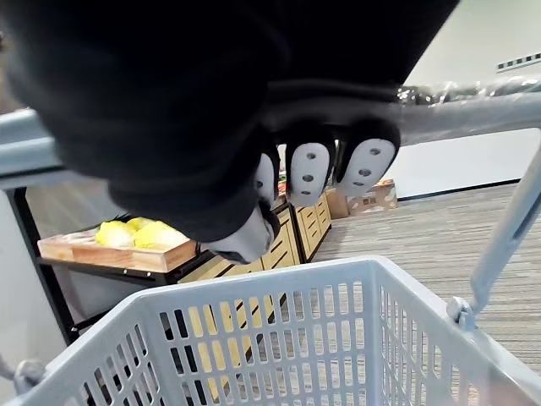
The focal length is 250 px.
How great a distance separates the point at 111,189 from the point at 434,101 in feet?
0.294

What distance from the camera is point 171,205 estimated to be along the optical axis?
64 mm

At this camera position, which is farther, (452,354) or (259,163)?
(452,354)

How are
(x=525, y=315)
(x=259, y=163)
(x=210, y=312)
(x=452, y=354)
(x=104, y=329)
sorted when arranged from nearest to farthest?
(x=259, y=163) < (x=452, y=354) < (x=104, y=329) < (x=210, y=312) < (x=525, y=315)

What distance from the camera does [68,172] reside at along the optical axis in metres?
0.072

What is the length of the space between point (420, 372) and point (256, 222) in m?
0.184

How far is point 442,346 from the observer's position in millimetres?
147

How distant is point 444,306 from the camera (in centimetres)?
16.0

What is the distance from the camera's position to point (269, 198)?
9.4cm

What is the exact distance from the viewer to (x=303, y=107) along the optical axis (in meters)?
0.072

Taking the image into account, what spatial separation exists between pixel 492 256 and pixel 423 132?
4.29 inches

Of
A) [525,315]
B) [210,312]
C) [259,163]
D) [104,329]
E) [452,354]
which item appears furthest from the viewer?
[525,315]

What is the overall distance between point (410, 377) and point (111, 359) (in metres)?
0.246

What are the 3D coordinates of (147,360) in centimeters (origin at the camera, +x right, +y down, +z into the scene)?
(-11.8, 14.9, 25.7)

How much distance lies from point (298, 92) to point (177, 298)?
0.259 m

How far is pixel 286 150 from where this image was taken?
0.083m

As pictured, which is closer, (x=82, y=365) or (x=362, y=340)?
(x=82, y=365)

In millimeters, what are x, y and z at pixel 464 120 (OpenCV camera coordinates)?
(58, -27, 74)

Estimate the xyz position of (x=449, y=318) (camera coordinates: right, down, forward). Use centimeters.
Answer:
(10.6, 6.0, 14.5)

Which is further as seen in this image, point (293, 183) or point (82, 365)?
point (82, 365)

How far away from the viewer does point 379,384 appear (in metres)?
0.256

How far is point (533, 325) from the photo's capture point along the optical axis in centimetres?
94.9
